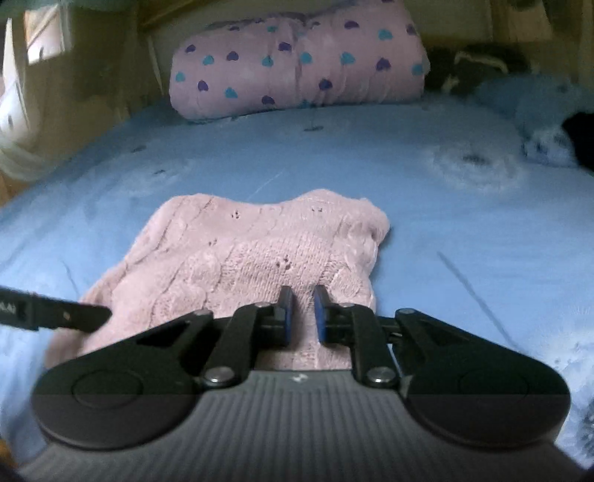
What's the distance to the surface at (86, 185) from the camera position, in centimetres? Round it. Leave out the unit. 58
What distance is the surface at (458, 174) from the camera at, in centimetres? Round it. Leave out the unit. 32
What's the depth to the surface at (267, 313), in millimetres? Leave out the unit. 97
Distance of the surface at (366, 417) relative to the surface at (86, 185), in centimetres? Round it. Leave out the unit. 82
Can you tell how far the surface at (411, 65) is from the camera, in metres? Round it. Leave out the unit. 0.64
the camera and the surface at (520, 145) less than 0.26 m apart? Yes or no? no
